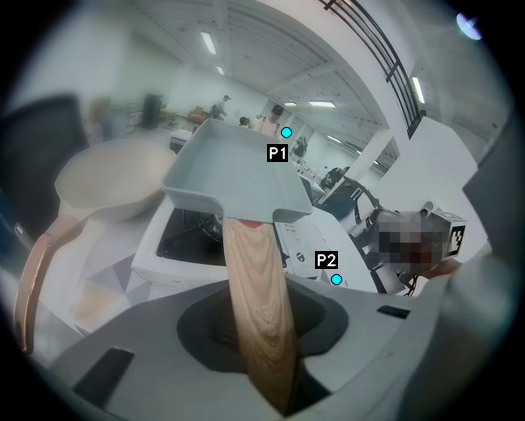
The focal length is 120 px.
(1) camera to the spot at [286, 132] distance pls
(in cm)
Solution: 498 cm
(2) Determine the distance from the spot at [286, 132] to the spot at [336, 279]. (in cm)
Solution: 602 cm
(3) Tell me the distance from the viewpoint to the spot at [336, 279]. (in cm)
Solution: 37 cm
